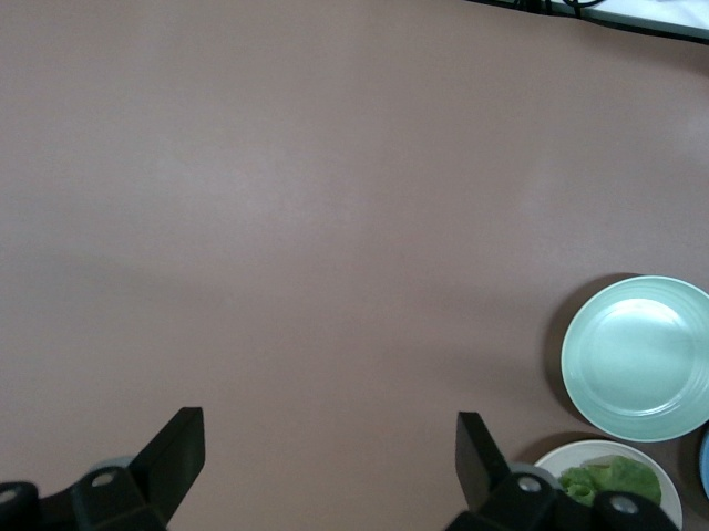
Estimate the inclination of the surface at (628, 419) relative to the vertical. About 70 degrees
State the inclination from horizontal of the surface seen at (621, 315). About 3 degrees
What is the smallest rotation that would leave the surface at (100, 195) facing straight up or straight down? About 0 degrees
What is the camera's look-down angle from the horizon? About 85 degrees
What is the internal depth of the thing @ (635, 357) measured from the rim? About 0.014 m
